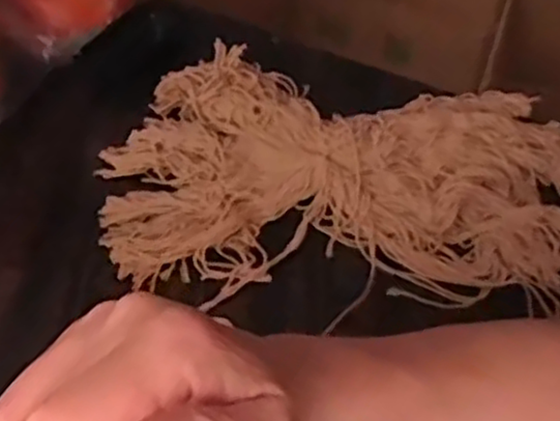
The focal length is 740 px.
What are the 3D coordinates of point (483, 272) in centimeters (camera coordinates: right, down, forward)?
(14.4, 4.3, 51.0)

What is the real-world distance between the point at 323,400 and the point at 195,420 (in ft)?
0.29

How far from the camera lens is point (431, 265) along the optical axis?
1.698ft

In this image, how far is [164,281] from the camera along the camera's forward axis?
526mm

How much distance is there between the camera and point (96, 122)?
73.9 centimetres

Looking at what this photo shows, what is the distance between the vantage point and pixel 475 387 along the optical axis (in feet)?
1.06

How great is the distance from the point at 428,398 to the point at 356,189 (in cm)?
26.2

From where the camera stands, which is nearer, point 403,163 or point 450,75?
point 403,163

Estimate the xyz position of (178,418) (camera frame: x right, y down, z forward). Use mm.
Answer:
(-28, 58, 213)

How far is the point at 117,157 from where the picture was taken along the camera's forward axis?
23.77 inches

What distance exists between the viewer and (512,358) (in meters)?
0.34

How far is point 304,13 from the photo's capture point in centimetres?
153.6

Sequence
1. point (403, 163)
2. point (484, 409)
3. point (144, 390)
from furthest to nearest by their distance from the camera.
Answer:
point (403, 163)
point (484, 409)
point (144, 390)

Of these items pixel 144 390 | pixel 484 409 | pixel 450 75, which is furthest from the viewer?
pixel 450 75

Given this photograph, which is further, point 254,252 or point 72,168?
point 72,168

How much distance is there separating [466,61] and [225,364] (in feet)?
4.57

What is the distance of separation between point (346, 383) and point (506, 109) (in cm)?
39.4

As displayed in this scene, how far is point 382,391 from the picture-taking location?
0.31 metres

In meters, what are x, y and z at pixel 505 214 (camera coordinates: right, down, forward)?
(0.165, 0.003, 0.528)

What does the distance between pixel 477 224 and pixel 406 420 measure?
0.24 metres

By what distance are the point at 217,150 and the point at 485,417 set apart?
327mm

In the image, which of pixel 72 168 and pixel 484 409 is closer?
pixel 484 409

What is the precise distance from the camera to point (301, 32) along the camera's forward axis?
1.56 metres
